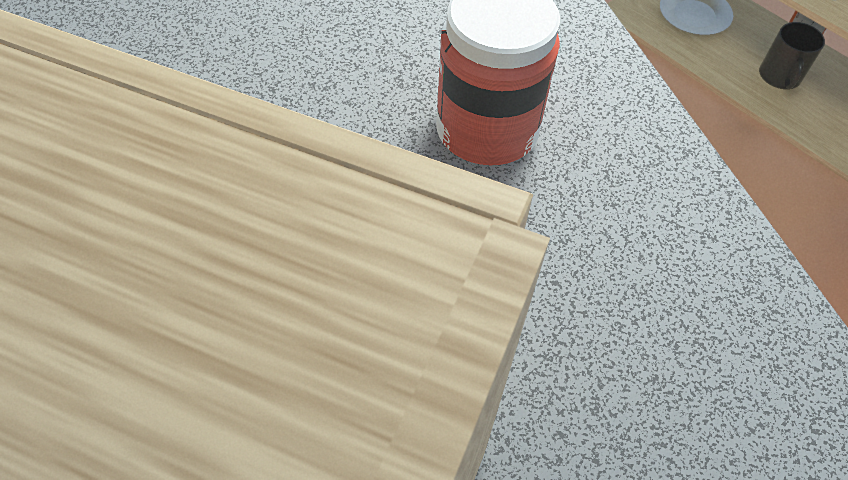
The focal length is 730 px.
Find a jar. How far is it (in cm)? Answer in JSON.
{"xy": [495, 77], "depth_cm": 42.6}
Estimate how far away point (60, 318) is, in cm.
20.0
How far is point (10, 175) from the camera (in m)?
0.226
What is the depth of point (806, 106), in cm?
153.7
